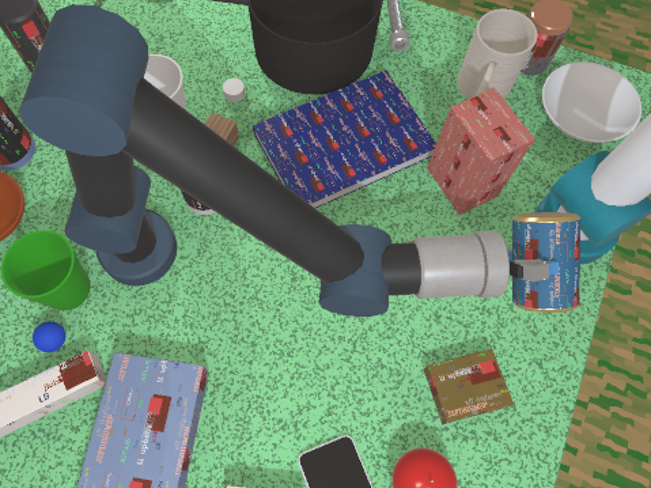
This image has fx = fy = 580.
Question: What's the front-to-back distance from the ball near (49, 336) to the jar near (548, 33), relative to the camera (cm)?
Answer: ~14.3 cm

Question: Looking at this photo, what's the depth of the mug near (491, 63) (cm)?
Answer: ~82.4 cm

Question: Determine whether point (6, 61) is positioned farther from the camera than point (506, 394).
Answer: yes

Question: Is it point (460, 177) or point (635, 150) that's closer to the camera?
Answer: point (635, 150)

Question: How far into the scene is point (4, 193), counting from the camera (cm)?
Answer: ~81.8 cm

Question: How far back from the lens is point (34, 423) (cm)?
Answer: ~70.3 cm

Question: Estimate depth: point (436, 110). Answer in cm.
Answer: ~90.6 cm

